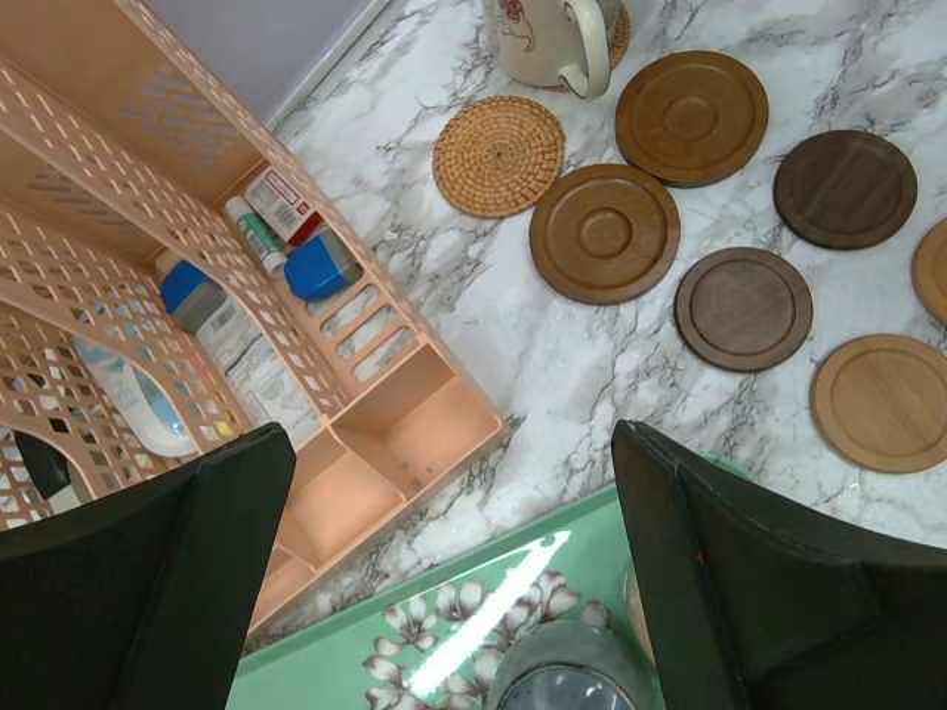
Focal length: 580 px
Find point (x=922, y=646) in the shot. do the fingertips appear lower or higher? Higher
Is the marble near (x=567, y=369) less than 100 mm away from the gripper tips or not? No
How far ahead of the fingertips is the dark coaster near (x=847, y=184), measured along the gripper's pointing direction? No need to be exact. Roughly 27 cm
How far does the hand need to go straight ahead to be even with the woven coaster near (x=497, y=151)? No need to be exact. Roughly 35 cm
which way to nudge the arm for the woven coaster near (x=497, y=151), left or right Right
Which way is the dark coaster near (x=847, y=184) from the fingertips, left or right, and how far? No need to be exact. 27 cm to the right
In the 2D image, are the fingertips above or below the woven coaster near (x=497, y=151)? Below
